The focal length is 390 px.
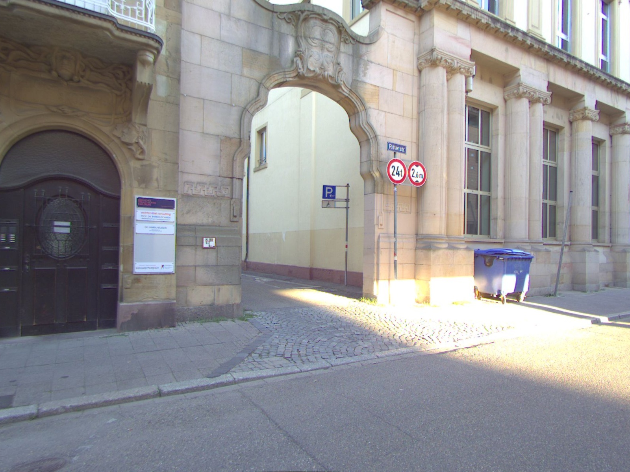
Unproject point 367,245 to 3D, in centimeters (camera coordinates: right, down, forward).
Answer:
(125, 22, 933)

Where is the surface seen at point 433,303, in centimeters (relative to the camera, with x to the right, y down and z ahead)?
(279, 153, 926)

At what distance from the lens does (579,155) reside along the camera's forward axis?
13.6 m

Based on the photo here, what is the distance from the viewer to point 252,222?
18426mm

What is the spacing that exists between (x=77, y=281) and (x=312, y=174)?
30.5 ft

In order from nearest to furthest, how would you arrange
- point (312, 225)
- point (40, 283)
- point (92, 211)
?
point (40, 283), point (92, 211), point (312, 225)

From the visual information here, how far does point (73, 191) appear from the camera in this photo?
232 inches

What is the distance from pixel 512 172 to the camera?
1167cm

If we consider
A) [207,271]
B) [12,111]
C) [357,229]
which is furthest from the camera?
[357,229]

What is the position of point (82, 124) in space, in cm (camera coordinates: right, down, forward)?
(-349, -161, 571)

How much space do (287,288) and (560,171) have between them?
10.4 metres

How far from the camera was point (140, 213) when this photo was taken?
6.08 m

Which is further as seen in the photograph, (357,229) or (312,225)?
(312,225)

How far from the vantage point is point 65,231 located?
19.1ft

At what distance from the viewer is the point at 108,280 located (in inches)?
240

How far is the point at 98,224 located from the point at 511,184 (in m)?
10.9

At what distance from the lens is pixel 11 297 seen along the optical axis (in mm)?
5401

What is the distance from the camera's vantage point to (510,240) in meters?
11.6

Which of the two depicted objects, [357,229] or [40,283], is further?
[357,229]

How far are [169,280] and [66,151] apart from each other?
6.72m

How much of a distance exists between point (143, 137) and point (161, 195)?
92 cm

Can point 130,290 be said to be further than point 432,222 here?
No

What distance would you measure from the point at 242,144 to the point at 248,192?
38.0 ft
